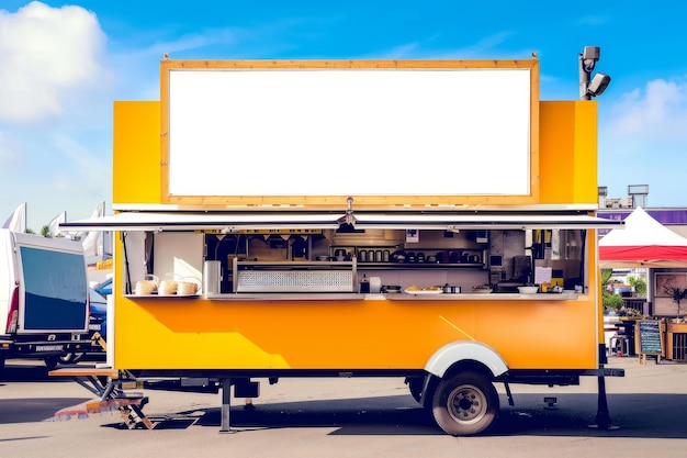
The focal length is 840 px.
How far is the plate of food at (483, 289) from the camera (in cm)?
1115.2
